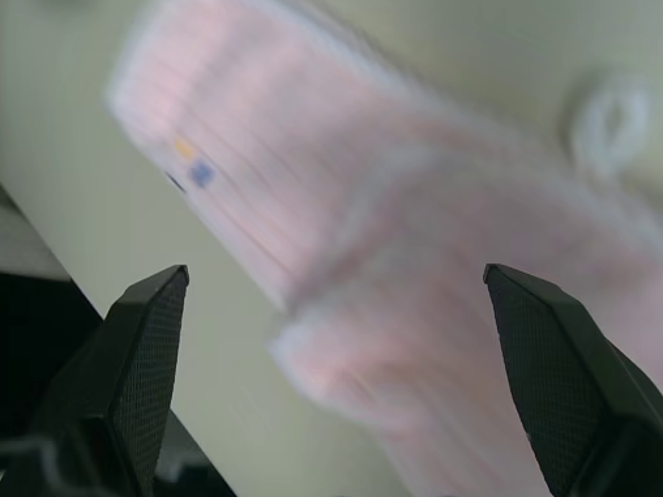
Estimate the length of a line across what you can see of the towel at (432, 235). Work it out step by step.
Actual size ~ 14.5 cm
Opposite edges: (330, 409), (498, 125)
Size in the image = sqrt((498 - 330)**2 + (409 - 125)**2) = 330 px
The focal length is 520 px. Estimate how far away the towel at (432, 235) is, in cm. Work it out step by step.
Depth = focal length * actual size / size in the image = 520 * 14.5 / 330 = 22.8 cm
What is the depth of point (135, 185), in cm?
33.7
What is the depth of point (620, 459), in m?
0.078
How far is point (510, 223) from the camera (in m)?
0.196
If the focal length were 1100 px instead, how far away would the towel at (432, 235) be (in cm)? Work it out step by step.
Depth = focal length * actual size / size in the image = 1100 * 14.5 / 330 = 48.3 cm
